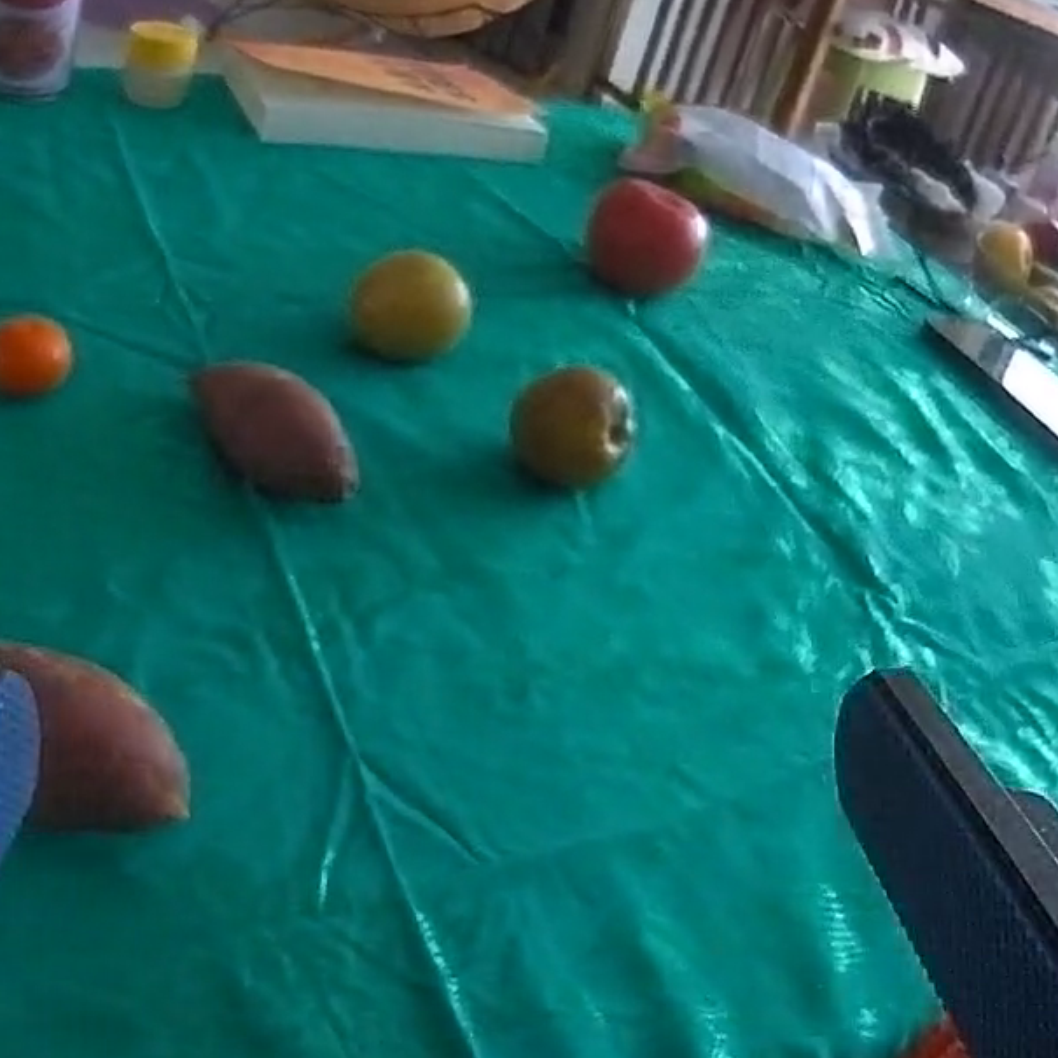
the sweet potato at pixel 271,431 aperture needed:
0.04 m
